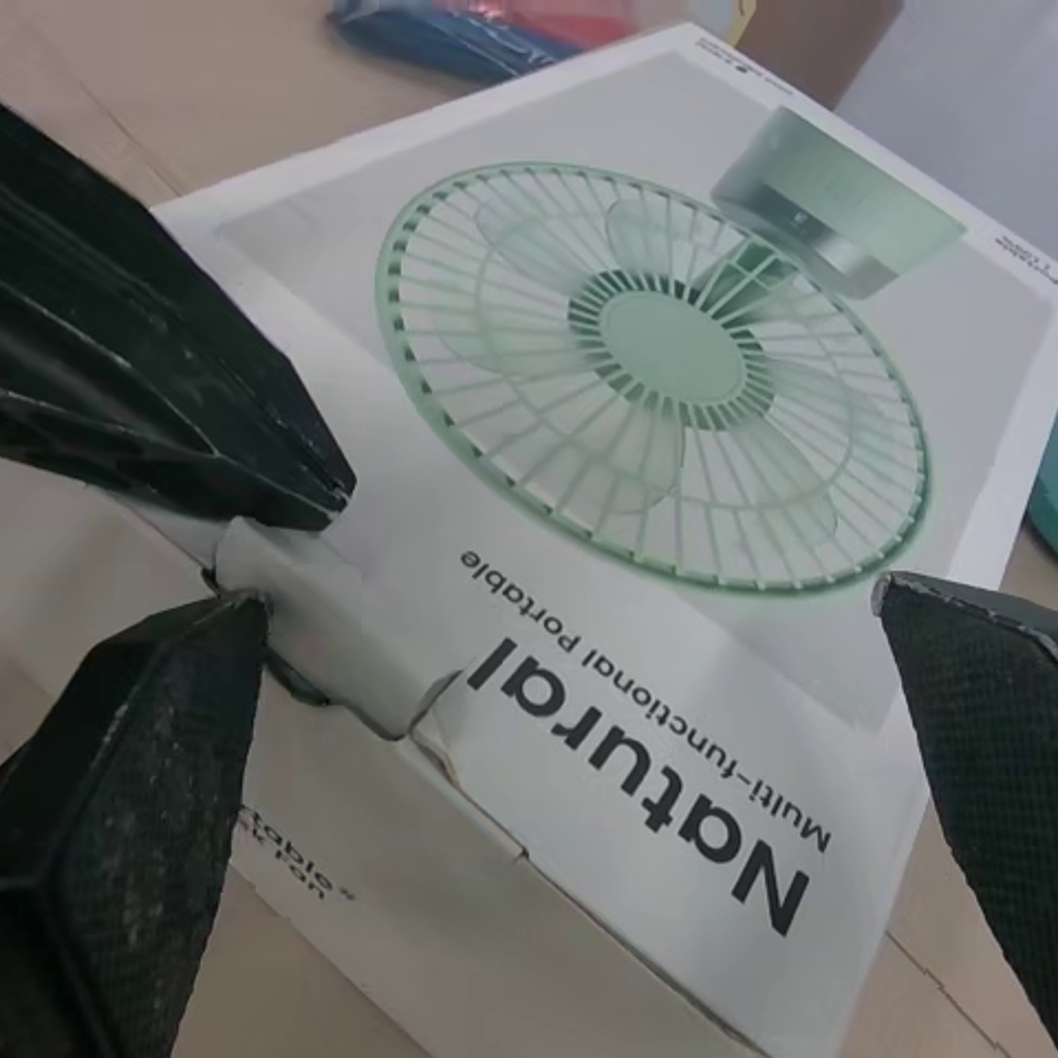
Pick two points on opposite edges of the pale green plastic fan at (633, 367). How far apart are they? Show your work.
Real size ≈ 9.6 cm
Endpoints: (397, 223), (909, 536)
Size in pixels = √((909 − 397)² + (536 − 223)²) = 600 px
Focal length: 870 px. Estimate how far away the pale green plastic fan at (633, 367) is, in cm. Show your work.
Distance = focal length × real size ÷ size in pixels = 870 × 9.6 ÷ 600 = 13.9 cm
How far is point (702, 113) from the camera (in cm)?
20.0
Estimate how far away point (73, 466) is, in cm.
8.5
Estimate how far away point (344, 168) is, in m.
0.144
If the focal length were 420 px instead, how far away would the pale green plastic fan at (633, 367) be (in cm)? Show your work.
Distance = focal length × real size ÷ size in pixels = 420 × 9.6 ÷ 600 = 6.7 cm
